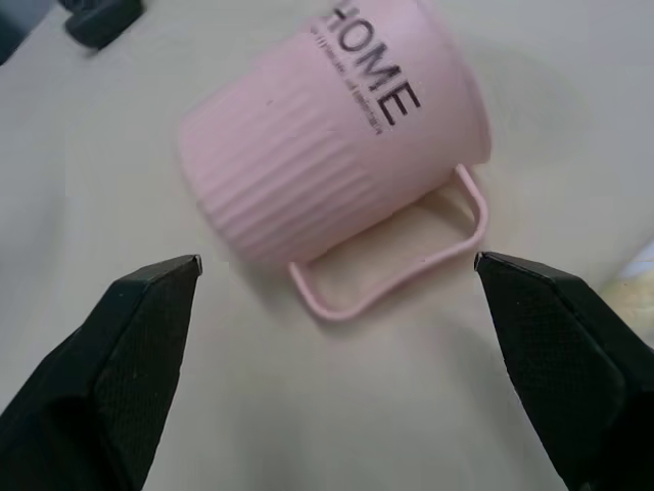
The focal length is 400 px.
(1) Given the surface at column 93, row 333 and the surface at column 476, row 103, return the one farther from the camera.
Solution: The surface at column 476, row 103.
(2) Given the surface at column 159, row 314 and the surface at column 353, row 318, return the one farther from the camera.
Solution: The surface at column 353, row 318.
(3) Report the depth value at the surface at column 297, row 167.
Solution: The surface at column 297, row 167 sits about 5.2 in away.
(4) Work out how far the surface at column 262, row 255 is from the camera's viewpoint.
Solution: Depth: 5.8 in.
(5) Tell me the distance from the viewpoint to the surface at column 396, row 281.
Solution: Roughly 5.8 in.
